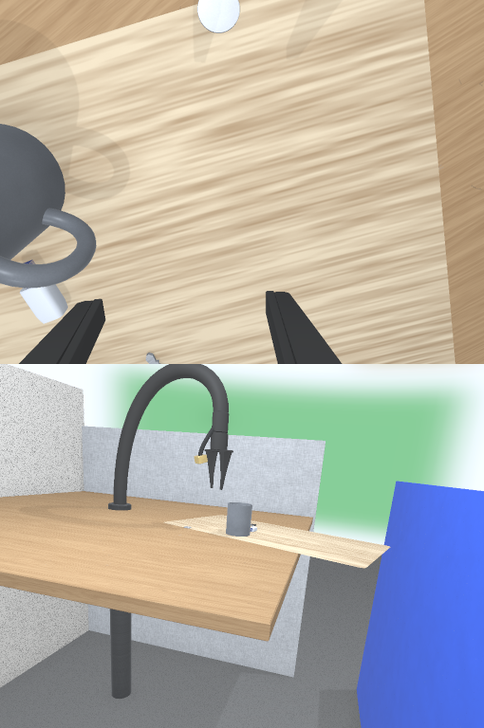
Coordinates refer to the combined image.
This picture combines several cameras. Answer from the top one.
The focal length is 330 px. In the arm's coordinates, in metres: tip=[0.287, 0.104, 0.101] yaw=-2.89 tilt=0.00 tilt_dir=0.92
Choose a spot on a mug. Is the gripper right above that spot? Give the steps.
Mug: at (9, 210)
Where the gripper would land: (200, 179)
Error right in the picture ≈ -0.088 m
Error up in the picture ≈ 0.005 m, ignoring height (the point only appears below the landing spot because of the viewpoint)
Picture right, in the arm's axes = (cos(yaw), sin(yaw)) = (cos(-2.89), sin(-2.89)) = (-0.969, -0.249)
Picture up, in the arm's axes = (-sin(yaw), cos(yaw)) = (0.249, -0.969)
Move = error right × picture right + error up × picture up = -0.088 × (-0.969, -0.249) + 0.005 × (0.249, -0.969) = (0.087, 0.017) m
Goal = tip + move = (0.287, 0.104) + (0.087, 0.017) = (0.374, 0.121) m
Distance to move = √(0.087² + 0.017²) = 0.089 m
Lined up (within 0.02 m)? 0.089 ≥ 0.02, so no
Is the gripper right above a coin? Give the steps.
Coin: at (218, 9)
Where the gripper would land: (200, 179)
Error right in the picture ≈ 0.015 m
Error up in the picture ≈ 0.098 m
Picture right, in the arm's axes = (cos(yaw), sin(yaw)) = (cos(-2.89), sin(-2.89)) = (-0.969, -0.249)
Picture up, in the arm's axes = (-sin(yaw), cos(yaw)) = (0.249, -0.969)
Move = error right × picture right + error up × picture up = 0.015 × (-0.969, -0.249) + 0.098 × (0.249, -0.969) = (0.010, -0.099) m
Goal = tip + move = (0.287, 0.104) + (0.010, -0.099) = (0.297, 0.005) m
Distance to move = √(0.010² + (-0.099)²) = 0.100 m
Lined up (within 0.02 m)? 0.100 ≥ 0.02, so no
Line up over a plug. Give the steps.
Plug: at (45, 301)
Where the gripper would land: (200, 179)
Error right in the picture ≈ -0.107 m
Error up in the picture ≈ -0.076 m
Picture right, in the arm's axes = (cos(yaw), sin(yaw)) = (cos(-2.89), sin(-2.89)) = (-0.969, -0.249)
Picture up, in the arm's axes = (-sin(yaw), cos(yaw)) = (0.249, -0.969)
Move = error right × picture right + error up × picture up = -0.107 × (-0.969, -0.249) + (-0.076) × (0.249, -0.969) = (0.085, 0.100) m
Goal = tip + move = (0.287, 0.104) + (0.085, 0.100) = (0.372, 0.204) m
Distance to move = √(0.085² + 0.100²) = 0.131 m
Lined up already (within 0.02 m)? 0.131 ≥ 0.02, so no
